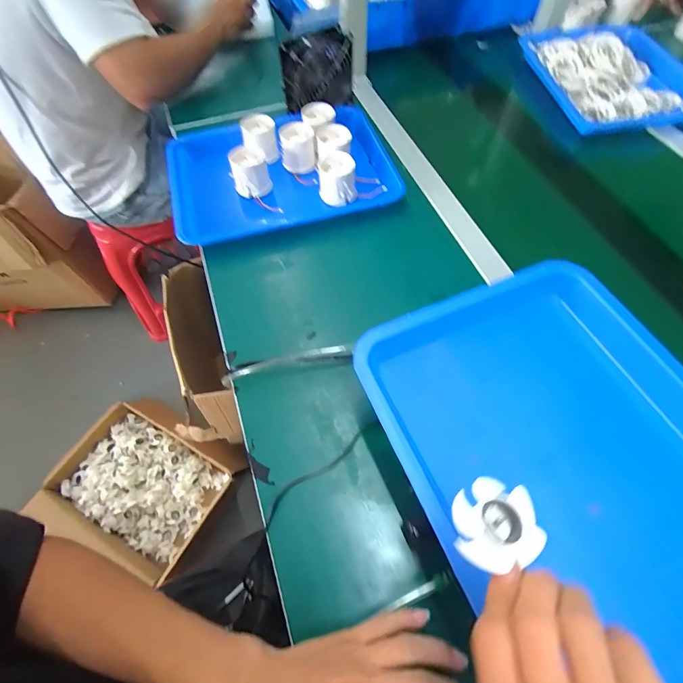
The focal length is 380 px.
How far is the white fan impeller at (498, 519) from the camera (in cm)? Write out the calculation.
Edges: (494, 478), (494, 575)
Real span: about 5.2 cm
Apparent span = 575 - 478 = 97 px
Depth = focal length * real span / apparent span = 380 * 5.2 / 97 = 20.4 cm
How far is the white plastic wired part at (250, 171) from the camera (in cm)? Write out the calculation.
Edges: (242, 145), (257, 199)
Real span: about 8.3 cm
Apparent span = sqrt((257 - 242)^2 + (199 - 145)^2) = 56 px
Depth = focal length * real span / apparent span = 380 * 8.3 / 56 = 56.3 cm
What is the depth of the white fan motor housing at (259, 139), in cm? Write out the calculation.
Edges: (267, 114), (267, 163)
Real span: about 7.8 cm
Apparent span = 163 - 114 = 49 px
Depth = focal length * real span / apparent span = 380 * 7.8 / 49 = 60.5 cm
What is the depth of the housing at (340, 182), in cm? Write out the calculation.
Edges: (337, 150), (337, 207)
Real span: about 8.4 cm
Apparent span = 207 - 150 = 57 px
Depth = focal length * real span / apparent span = 380 * 8.4 / 57 = 56.0 cm
